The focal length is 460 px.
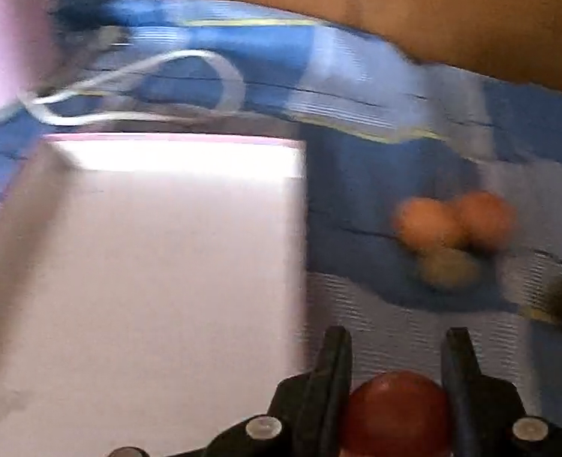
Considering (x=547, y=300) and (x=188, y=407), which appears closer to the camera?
(x=188, y=407)

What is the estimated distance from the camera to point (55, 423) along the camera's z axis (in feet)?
0.627

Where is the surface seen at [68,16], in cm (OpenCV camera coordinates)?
(-28.0, -25.2, 49.1)

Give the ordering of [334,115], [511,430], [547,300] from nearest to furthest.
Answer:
[511,430] → [547,300] → [334,115]

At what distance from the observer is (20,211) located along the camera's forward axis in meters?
0.272

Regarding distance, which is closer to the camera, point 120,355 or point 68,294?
point 120,355

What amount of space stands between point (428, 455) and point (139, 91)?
406mm

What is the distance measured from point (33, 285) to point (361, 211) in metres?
0.216

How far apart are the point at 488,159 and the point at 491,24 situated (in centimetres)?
19.7

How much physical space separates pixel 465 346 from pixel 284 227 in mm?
184

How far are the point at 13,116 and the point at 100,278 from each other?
0.253 metres

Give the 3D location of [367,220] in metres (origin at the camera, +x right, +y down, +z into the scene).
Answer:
(0.055, -0.005, 0.294)

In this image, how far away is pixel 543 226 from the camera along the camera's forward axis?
0.284 meters

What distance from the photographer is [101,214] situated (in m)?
0.293

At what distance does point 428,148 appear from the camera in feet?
1.116

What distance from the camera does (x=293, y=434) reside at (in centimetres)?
8.5

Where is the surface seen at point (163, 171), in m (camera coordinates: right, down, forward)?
(-0.085, -0.039, 0.322)

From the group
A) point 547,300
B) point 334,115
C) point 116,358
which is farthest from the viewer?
point 334,115

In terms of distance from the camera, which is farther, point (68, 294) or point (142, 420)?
point (68, 294)

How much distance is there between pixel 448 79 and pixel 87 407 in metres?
0.417

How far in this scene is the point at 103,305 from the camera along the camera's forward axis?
0.242m

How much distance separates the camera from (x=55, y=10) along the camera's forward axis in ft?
1.589

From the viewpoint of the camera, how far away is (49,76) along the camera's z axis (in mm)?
416
